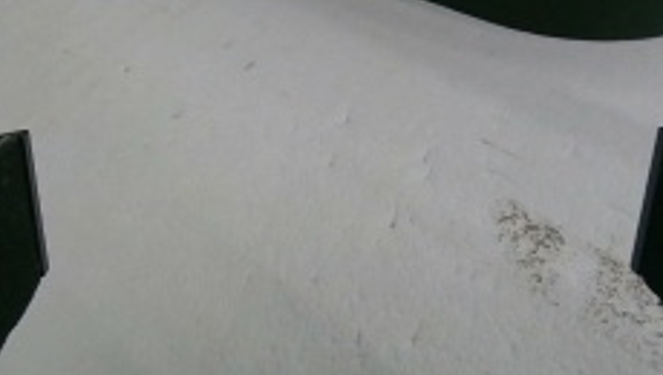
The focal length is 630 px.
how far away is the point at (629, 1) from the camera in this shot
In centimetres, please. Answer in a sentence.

It's roughly 21.3 cm from the lens.

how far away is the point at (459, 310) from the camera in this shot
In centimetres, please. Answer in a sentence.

It's roughly 16.2 cm from the lens.

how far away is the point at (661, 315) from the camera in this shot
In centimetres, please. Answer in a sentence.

It's roughly 16.3 cm from the lens.

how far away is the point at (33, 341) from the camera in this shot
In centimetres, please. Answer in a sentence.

It's roughly 15.4 cm from the lens.

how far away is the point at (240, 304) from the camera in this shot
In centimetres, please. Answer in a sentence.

It's roughly 16.2 cm from the lens.

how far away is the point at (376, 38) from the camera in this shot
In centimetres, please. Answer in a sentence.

It's roughly 22.6 cm from the lens.

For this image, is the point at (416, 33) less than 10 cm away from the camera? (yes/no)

no

